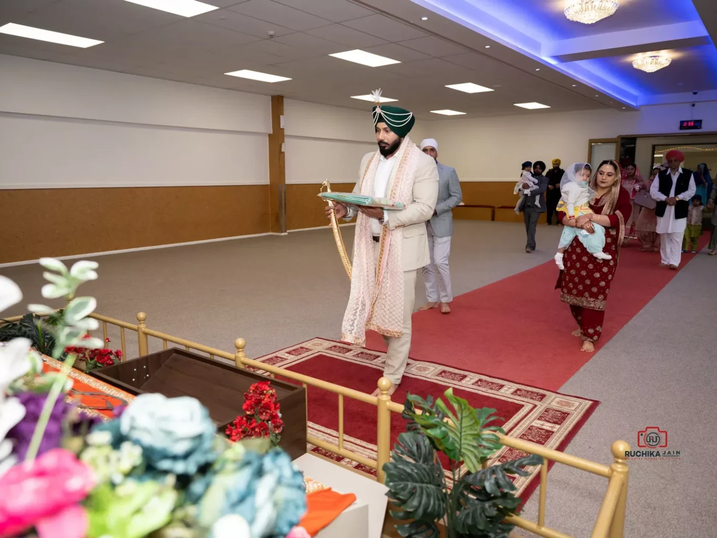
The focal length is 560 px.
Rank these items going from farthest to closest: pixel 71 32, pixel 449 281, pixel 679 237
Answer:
pixel 679 237 → pixel 71 32 → pixel 449 281

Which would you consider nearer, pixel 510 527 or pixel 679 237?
pixel 510 527

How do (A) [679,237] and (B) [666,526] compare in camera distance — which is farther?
(A) [679,237]

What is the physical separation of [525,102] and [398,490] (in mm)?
12514

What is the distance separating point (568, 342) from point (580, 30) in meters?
5.53

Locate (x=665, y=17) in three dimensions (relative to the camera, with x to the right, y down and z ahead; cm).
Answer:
(393, -322, 718)

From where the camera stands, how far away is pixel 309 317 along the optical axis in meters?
5.09

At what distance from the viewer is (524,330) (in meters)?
4.70

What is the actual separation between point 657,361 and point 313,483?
10.9 ft

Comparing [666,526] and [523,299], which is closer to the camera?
[666,526]

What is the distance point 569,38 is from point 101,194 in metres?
7.64

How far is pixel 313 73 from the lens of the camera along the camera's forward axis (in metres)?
9.00

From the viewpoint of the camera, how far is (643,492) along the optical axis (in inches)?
91.7

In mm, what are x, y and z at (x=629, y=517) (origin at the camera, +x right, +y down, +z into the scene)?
(1037, 954, 2150)

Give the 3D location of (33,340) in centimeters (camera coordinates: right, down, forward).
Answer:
(-158, 35, 267)

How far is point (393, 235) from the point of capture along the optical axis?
3101 mm

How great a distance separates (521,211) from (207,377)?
25.6 feet

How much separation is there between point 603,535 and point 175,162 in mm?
9814

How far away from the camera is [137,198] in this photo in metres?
9.36

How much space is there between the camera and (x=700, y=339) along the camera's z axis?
446 cm

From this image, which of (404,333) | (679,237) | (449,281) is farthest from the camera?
(679,237)

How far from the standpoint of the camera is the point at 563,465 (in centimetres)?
253

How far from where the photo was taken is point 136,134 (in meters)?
9.20
